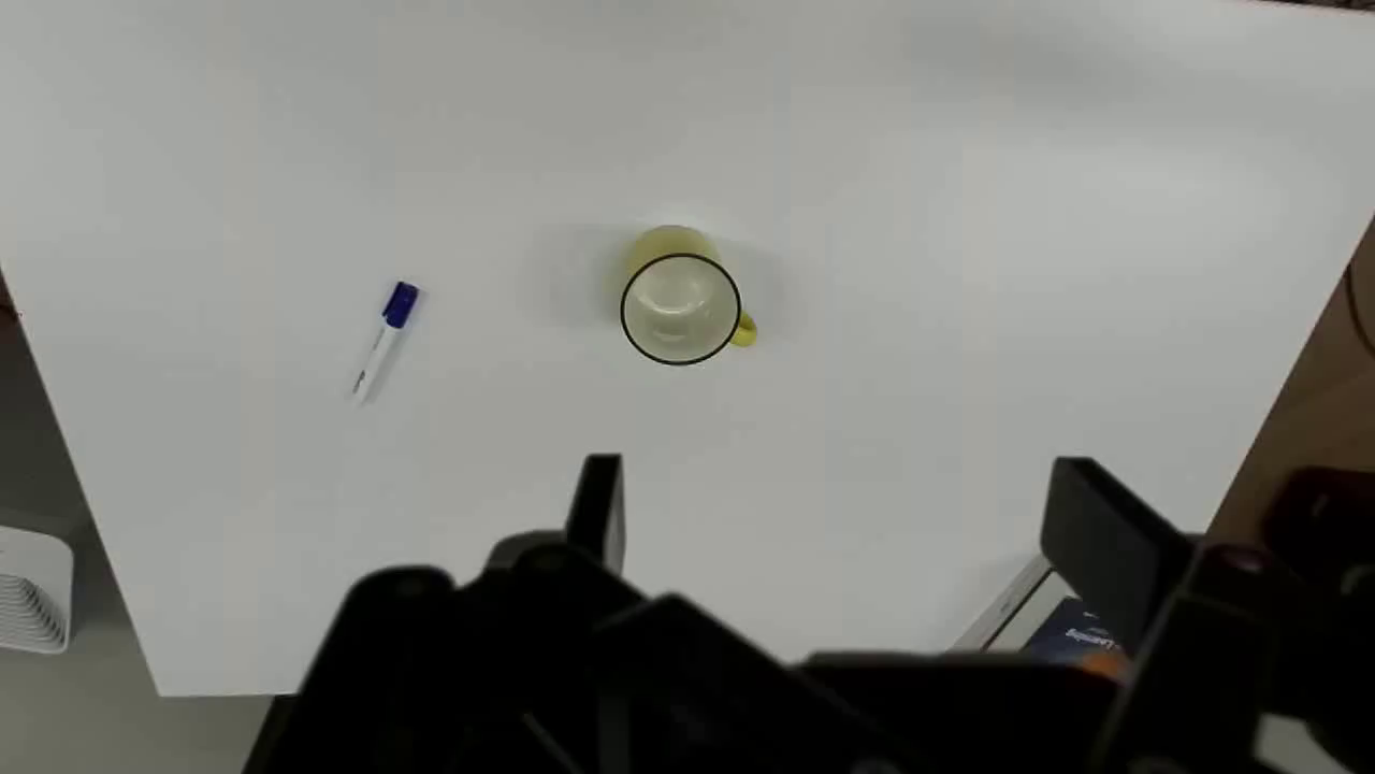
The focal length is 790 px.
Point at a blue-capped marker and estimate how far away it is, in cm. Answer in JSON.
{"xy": [382, 338], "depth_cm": 71.0}
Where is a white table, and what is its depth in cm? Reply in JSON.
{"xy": [269, 538], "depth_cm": 81.5}
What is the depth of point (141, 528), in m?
0.790
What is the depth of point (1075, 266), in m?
0.747
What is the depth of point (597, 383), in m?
0.760
